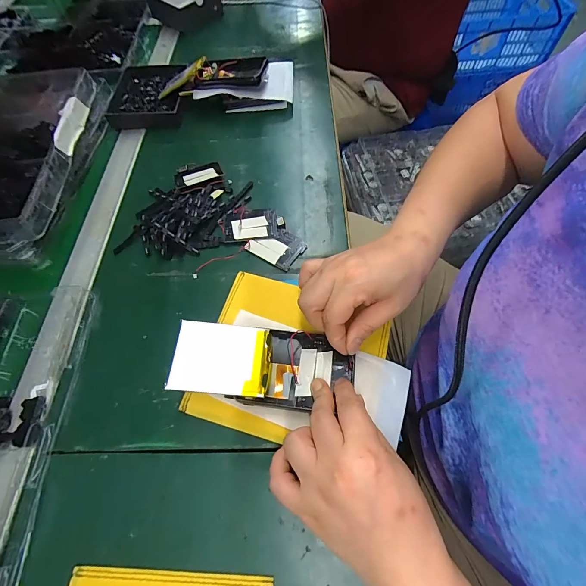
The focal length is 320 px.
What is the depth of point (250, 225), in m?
0.39
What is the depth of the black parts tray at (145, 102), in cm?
52.6
